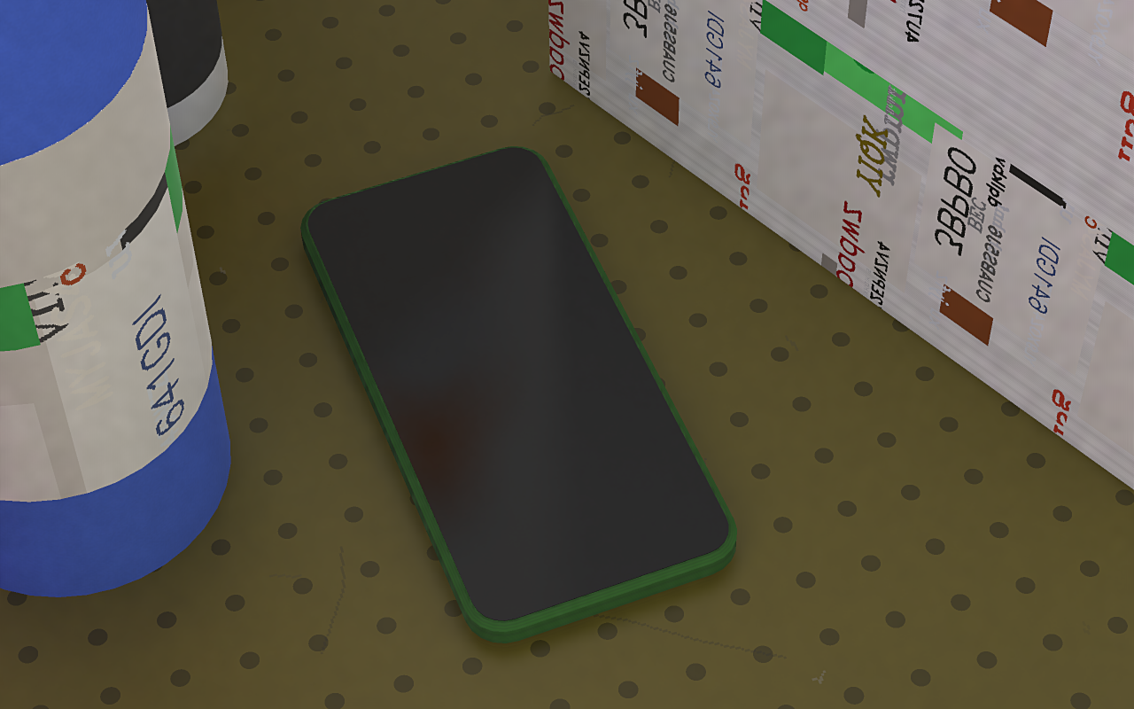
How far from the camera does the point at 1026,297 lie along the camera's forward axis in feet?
2.025

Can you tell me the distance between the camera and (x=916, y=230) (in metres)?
0.634

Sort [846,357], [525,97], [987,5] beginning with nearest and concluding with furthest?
[987,5] < [846,357] < [525,97]

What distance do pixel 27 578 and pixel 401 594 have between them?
0.087 metres

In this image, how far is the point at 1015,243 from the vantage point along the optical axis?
23.92 inches

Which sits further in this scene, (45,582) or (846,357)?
(846,357)

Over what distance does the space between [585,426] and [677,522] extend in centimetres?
3.6

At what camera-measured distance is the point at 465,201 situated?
68.0 cm

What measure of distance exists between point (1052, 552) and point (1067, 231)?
0.266 feet

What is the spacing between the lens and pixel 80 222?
52.2cm

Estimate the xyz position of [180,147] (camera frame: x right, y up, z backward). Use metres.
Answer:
(-0.104, 0.056, -0.703)

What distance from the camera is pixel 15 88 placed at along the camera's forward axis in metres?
0.486

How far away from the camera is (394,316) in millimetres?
657

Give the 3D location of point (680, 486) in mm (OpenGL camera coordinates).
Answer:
(27, -32, -624)

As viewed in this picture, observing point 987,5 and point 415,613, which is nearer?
point 987,5

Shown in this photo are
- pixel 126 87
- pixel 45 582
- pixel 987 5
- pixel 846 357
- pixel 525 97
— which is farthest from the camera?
pixel 525 97

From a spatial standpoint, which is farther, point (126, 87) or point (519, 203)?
point (519, 203)

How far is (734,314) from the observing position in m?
0.667

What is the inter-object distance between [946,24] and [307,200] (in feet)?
0.632

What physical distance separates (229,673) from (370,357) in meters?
0.091

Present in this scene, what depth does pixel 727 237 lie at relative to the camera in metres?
0.682

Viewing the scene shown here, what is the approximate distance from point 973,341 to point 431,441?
13.6 centimetres

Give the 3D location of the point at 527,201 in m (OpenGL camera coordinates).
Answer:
(-0.010, 0.040, -0.679)
